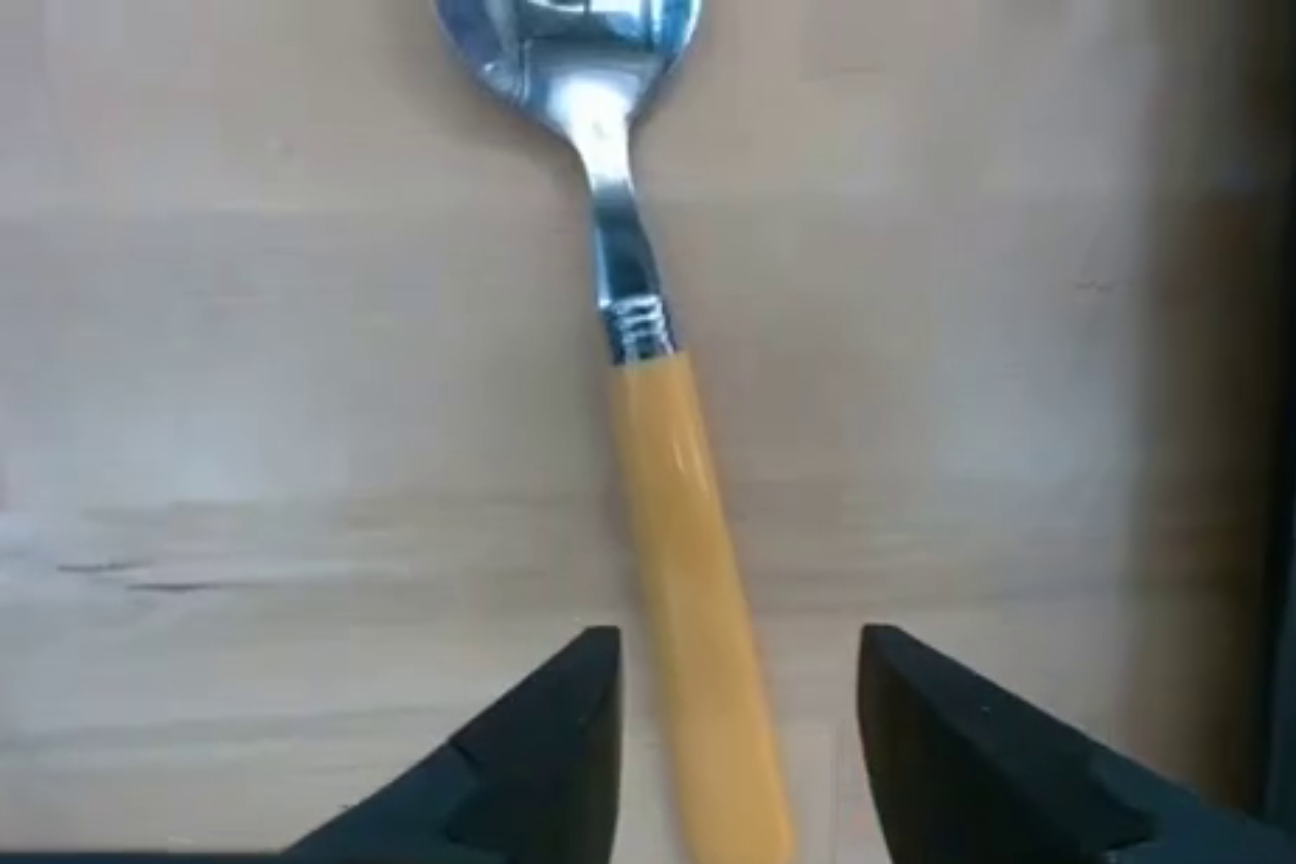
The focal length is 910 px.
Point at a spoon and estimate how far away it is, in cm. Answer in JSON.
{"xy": [570, 57], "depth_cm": 13.8}
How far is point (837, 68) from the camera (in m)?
0.14
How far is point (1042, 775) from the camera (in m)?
0.07
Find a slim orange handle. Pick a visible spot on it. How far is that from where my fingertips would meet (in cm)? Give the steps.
Where the fingertips would meet: pixel (752, 671), depth ≈ 11.0 cm
Slim orange handle: pixel (702, 635), depth ≈ 15.7 cm
Ahead = object depth − fingertip depth = 15.7 − 11.0 = 4.7 cm
Right of the fingertips ≈ -0.4 cm
Down from the fingertips ≈ 0.2 cm
Straight-line distance = √(ahead² + right² + down²) = √(4.7² + (-0.4)² + 0.2²) = 4.7 cm
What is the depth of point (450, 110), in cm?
14.2
